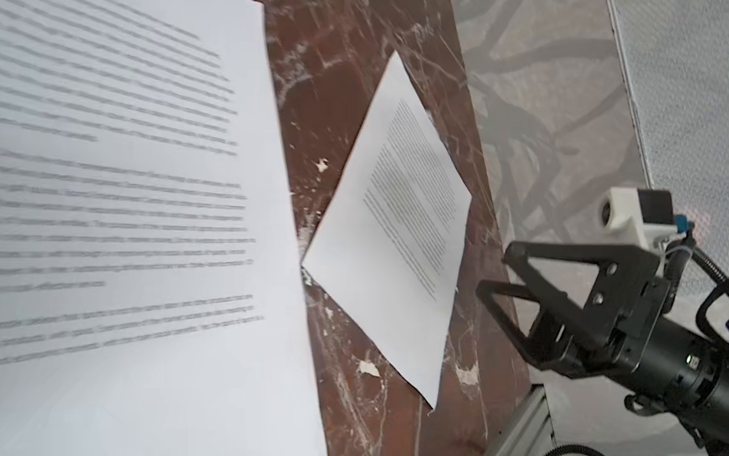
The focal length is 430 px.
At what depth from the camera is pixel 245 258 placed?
0.861ft

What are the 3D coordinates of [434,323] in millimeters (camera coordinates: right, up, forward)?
(73, -96, 448)

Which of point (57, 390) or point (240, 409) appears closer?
point (57, 390)

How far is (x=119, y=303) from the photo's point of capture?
0.195 metres

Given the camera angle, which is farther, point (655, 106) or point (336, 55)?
point (655, 106)

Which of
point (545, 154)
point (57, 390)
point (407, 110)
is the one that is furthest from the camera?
point (545, 154)

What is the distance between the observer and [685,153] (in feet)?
1.951

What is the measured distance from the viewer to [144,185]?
0.728 feet

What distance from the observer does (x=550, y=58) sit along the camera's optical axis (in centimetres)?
68.7

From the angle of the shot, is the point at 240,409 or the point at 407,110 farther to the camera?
the point at 407,110

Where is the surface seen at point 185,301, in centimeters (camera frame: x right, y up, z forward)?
(-9.6, -3.8, 22.3)

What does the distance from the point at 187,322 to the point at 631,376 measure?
0.971ft

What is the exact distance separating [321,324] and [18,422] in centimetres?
18.6

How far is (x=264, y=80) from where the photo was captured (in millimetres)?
317

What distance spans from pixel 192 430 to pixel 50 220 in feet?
0.375

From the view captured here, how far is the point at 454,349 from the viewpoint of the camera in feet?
1.537

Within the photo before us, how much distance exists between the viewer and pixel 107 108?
21.6 cm

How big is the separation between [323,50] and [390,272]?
0.629 feet

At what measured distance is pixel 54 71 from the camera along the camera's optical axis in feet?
0.654

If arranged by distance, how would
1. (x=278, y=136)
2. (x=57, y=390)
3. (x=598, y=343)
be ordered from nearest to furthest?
(x=57, y=390), (x=598, y=343), (x=278, y=136)

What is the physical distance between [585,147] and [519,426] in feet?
1.278

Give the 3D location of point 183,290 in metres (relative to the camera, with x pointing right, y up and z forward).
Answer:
(-0.098, -0.032, 0.224)

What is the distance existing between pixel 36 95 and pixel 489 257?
1.773 ft
